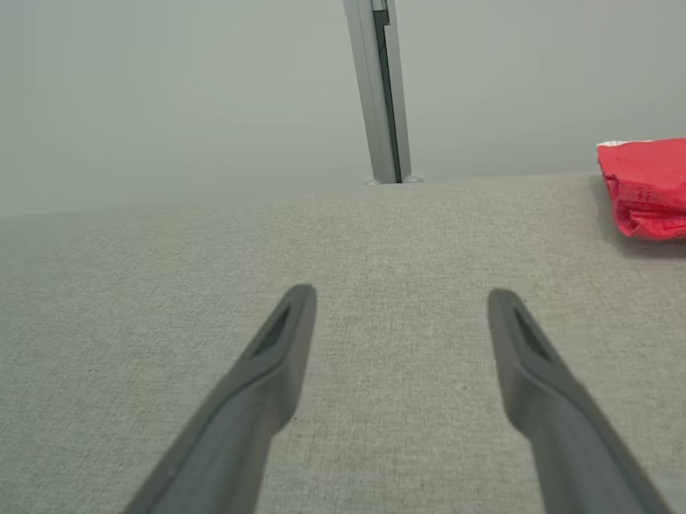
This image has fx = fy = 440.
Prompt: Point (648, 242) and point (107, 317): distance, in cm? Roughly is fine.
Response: 35cm.

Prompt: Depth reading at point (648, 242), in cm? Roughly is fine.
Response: 26cm.

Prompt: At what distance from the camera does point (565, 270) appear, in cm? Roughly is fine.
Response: 25cm.

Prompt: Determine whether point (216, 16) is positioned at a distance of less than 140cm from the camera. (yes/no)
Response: Yes.

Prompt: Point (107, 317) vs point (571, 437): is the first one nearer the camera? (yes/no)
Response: No.

